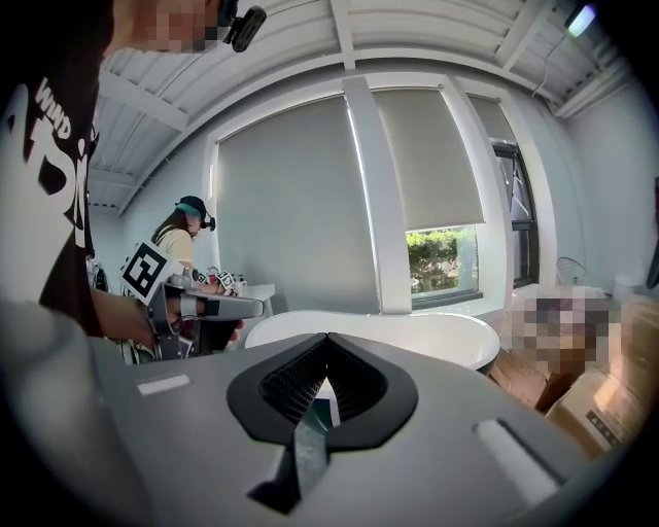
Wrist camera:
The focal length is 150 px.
**Question:** Give me the depth of pixel (258, 266).
**Answer:** I'd say 4.4 feet.

**Question:** Camera distance of pixel (322, 255)?
**Answer:** Roughly 4.0 feet.

**Question:** Please report the distance between the lens and pixel (287, 287).
**Answer:** Looks like 4.2 feet.

**Question:** Checking: how far is pixel (470, 226) from my camera right now?
**Answer:** About 3.7 feet.

**Question:** If I'm looking through this camera, how far away is pixel (221, 257)?
**Answer:** Around 4.6 feet.

**Question:** Estimate how far from the lens pixel (310, 223) is.
**Answer:** It's roughly 4.0 feet from the lens.

